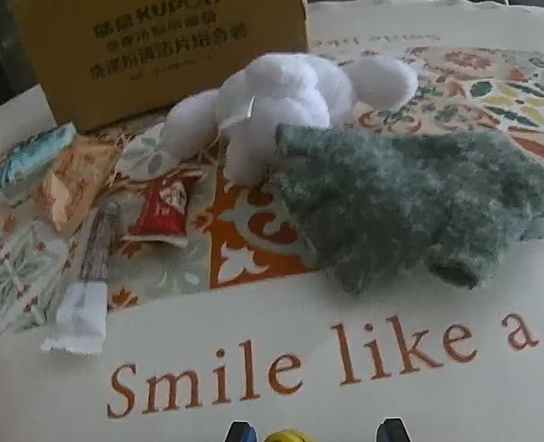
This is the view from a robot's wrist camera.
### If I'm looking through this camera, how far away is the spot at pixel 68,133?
around 31.0 cm

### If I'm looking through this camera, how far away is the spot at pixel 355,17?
around 52.2 cm

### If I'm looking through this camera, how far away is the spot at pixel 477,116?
around 26.2 cm

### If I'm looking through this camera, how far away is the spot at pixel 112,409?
around 14.3 cm

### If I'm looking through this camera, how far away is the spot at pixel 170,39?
around 30.6 cm

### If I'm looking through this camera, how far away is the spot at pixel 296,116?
around 19.6 cm

